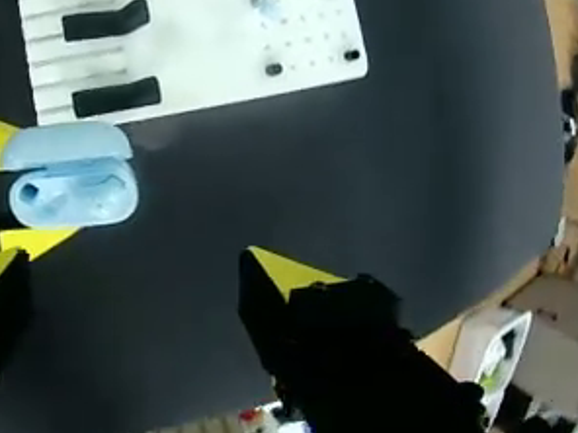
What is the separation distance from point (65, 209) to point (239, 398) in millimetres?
350

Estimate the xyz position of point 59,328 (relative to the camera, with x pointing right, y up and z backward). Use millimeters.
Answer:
(-194, -113, -326)

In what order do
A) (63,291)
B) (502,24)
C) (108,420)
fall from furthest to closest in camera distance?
(502,24), (108,420), (63,291)

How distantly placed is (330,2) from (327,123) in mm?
110

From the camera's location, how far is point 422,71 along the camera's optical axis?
15.88 inches

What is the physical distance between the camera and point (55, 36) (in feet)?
0.840

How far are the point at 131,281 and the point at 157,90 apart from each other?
17.1 cm

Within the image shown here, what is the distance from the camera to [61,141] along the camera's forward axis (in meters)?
0.120

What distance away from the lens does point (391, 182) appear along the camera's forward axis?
1.369ft

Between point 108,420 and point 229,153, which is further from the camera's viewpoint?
point 108,420

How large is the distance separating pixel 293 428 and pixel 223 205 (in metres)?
0.848

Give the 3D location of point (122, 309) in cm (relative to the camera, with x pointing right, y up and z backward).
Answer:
(-14.1, -8.8, -34.3)

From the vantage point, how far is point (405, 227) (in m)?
0.440

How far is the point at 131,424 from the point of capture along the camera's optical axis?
0.382 metres

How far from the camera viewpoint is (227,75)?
1.048 feet

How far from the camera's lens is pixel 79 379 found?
0.346 meters

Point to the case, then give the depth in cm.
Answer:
(69, 184), 13.3 cm

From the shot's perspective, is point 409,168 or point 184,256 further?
point 409,168
